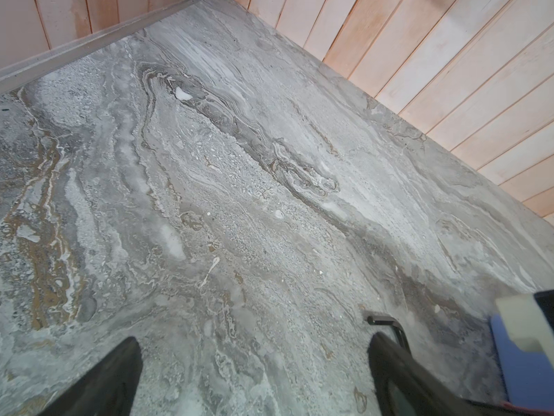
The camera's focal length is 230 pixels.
Kindly provide the distance between the spot at pixel [78, 243] and the spot at pixel [218, 323]. In centimetres, please. Straight line: 12.0 cm.
How much distance separates the camera from the spot at pixel [78, 243] (centimetres)? 16.0 cm from the camera.
How far into the scene is the spot at pixel [419, 36], counting from the camera (centimetres)? 46.5 cm.
